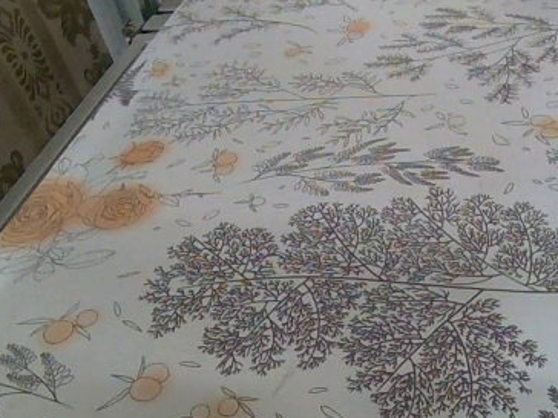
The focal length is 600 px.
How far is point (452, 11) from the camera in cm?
35.1

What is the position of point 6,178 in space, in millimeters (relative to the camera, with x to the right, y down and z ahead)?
(-169, -18, 389)

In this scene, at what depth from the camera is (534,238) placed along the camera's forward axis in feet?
0.690

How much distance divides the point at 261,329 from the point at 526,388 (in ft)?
0.290

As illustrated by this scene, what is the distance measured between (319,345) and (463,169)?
103 mm

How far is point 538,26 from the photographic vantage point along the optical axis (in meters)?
0.320

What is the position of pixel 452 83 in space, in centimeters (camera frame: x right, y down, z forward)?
(8.6, -6.2, 29.5)

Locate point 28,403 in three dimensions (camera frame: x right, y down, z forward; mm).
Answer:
(-84, 65, 201)

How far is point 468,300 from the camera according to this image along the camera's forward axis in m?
0.196

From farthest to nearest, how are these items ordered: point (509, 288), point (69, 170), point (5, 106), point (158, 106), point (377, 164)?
1. point (5, 106)
2. point (158, 106)
3. point (69, 170)
4. point (377, 164)
5. point (509, 288)

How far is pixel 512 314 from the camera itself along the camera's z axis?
0.616 ft

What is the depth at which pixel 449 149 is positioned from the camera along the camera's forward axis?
258mm

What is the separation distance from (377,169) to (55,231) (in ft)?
0.467

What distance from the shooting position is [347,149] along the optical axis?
27.2cm

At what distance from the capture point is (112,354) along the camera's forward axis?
0.210 metres

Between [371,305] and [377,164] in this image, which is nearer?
[371,305]

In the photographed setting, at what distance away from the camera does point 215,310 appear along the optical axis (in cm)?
21.6

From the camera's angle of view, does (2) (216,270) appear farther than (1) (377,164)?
No

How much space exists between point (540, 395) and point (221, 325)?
0.107 m

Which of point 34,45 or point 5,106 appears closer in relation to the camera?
point 5,106

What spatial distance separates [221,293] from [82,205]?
0.094m

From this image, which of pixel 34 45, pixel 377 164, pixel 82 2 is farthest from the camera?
pixel 82 2

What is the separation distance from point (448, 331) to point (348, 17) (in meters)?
0.238
